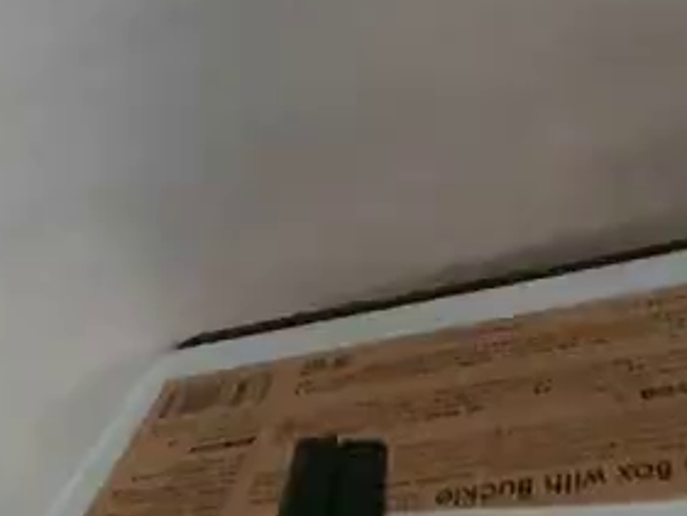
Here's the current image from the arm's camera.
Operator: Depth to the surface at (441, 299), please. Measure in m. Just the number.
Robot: 0.237
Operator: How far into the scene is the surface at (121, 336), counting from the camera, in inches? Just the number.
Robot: 11.0
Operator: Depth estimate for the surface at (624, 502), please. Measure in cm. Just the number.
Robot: 15.6
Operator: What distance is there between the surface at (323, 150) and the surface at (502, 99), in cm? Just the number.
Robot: 4.5
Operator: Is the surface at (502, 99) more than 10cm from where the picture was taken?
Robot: yep
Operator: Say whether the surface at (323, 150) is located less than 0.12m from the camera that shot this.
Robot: nope
